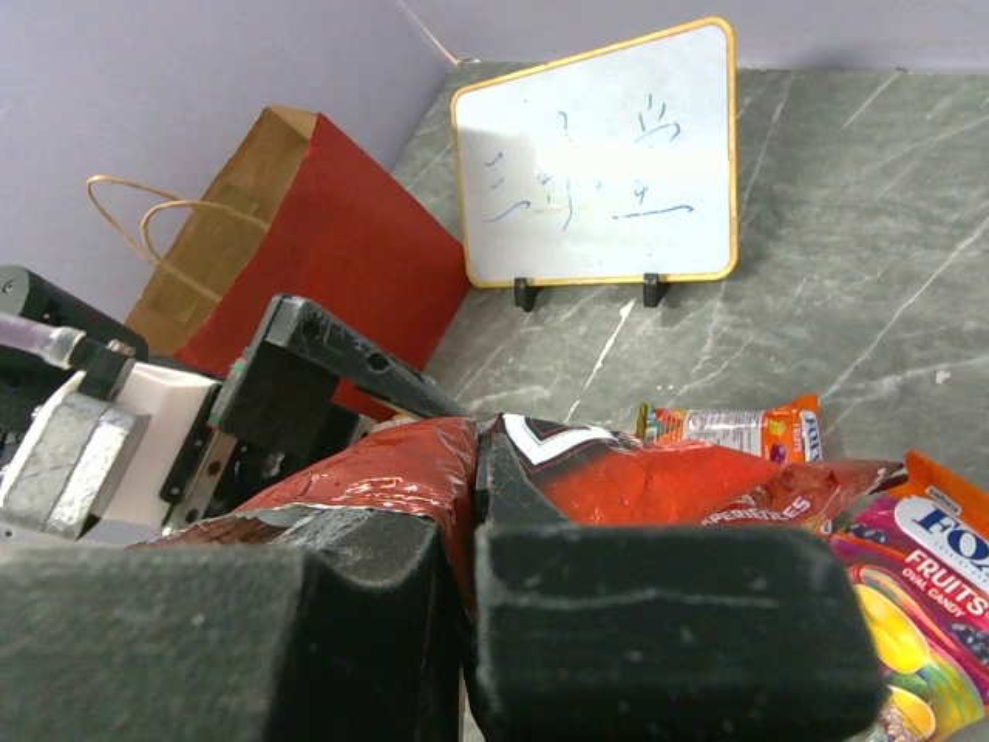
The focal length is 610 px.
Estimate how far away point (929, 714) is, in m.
0.310
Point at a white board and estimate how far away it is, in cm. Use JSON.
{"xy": [595, 155], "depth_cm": 57.1}
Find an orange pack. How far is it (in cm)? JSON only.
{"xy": [784, 433], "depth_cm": 43.3}
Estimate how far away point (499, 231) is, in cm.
65.3
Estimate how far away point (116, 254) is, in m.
0.748
